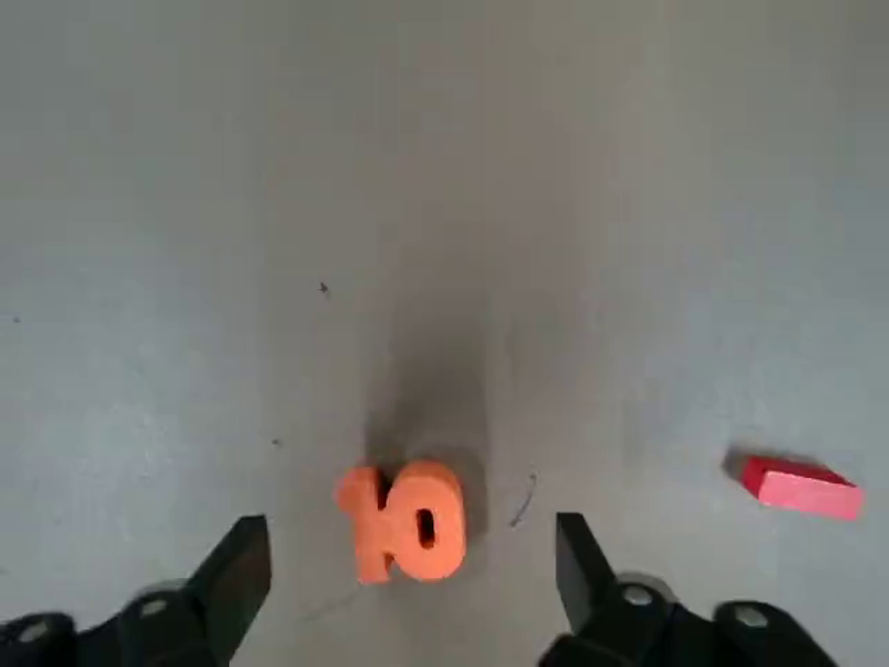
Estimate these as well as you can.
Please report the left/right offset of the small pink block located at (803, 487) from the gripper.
12.1 centimetres right
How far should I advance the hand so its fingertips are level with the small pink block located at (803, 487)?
1.4 centimetres
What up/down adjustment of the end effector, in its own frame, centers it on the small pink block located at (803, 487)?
0.6 centimetres up
